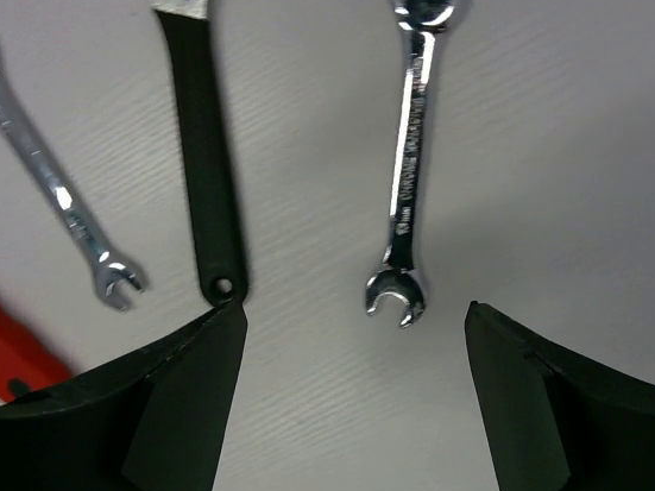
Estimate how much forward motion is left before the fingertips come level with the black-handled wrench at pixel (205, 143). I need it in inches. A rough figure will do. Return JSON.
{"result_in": 3}
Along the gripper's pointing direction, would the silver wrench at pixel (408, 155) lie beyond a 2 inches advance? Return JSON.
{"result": true}
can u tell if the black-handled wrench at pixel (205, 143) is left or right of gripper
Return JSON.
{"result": "left"}
